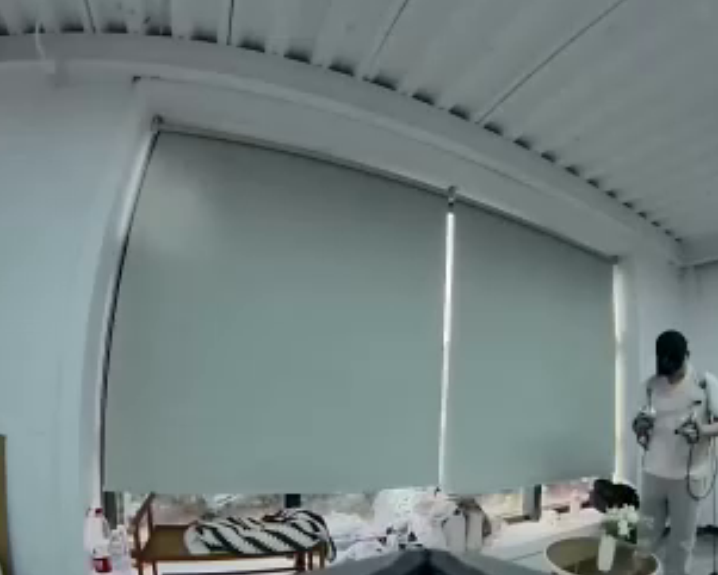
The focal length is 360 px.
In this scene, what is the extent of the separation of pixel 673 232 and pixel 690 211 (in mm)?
439

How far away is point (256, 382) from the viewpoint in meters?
1.690

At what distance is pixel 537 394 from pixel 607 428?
88.3 cm

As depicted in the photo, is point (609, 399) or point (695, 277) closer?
point (609, 399)

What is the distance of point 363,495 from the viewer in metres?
2.008

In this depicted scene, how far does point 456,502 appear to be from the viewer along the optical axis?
5.465 feet

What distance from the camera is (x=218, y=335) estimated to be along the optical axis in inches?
67.00

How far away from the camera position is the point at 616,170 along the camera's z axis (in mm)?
2242

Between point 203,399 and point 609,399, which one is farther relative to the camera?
point 609,399

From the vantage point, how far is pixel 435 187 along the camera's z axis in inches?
89.96

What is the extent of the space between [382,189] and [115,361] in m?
1.665

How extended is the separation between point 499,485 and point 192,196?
242.0 cm

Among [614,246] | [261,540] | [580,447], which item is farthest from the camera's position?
[614,246]

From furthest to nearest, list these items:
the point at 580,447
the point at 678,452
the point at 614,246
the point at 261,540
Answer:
1. the point at 614,246
2. the point at 580,447
3. the point at 678,452
4. the point at 261,540

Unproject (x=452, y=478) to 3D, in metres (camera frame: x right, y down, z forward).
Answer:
(0.520, 1.095, 1.825)

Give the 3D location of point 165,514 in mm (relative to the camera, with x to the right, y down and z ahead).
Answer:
(-1142, 1190, 1685)

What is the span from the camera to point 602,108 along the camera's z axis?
1.785m

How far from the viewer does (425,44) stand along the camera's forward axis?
5.583 ft

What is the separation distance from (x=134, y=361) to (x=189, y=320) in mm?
314

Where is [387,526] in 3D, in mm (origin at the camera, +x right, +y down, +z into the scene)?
(125, 1345, 1747)

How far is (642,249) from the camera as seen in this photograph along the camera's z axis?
2.718m

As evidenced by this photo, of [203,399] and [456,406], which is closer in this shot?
[203,399]

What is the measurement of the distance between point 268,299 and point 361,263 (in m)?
0.535
